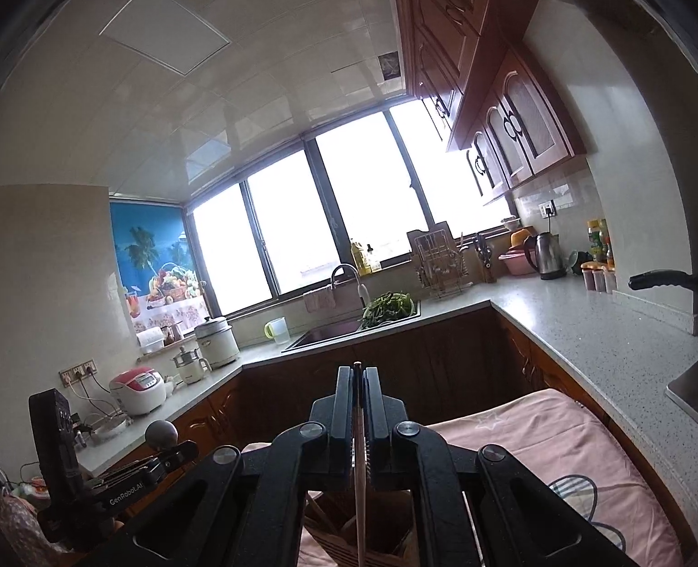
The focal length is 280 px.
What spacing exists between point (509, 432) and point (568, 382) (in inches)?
8.83

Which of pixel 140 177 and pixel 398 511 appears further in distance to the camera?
pixel 140 177

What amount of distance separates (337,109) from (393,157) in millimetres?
562

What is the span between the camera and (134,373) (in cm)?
103.9

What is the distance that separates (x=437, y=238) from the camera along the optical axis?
1592 mm

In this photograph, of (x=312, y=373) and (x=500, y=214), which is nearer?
(x=312, y=373)

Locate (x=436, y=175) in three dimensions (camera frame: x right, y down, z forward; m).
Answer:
(0.633, -0.802, 1.881)

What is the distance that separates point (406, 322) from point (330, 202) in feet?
3.86

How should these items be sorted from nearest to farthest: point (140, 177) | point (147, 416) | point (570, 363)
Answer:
point (570, 363) < point (147, 416) < point (140, 177)

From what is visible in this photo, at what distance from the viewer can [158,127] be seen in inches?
45.63

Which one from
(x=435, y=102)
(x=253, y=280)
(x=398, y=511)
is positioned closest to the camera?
(x=398, y=511)

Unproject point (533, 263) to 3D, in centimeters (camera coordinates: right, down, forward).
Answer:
(92.2, -11.3, 118.4)

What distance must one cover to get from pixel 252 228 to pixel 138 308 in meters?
1.14

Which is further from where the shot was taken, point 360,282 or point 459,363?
point 360,282

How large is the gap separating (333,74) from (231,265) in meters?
1.76

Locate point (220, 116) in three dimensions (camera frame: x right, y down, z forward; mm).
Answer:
(-789, -1042, 1368)

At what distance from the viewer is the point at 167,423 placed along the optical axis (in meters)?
0.20

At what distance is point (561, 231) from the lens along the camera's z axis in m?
1.16

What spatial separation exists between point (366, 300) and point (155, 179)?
6.095 feet

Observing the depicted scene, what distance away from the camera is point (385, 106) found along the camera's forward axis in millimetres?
1841

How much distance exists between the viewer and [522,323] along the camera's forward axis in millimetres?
759

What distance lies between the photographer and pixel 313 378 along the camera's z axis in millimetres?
1430

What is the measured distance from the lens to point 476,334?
3.948 feet
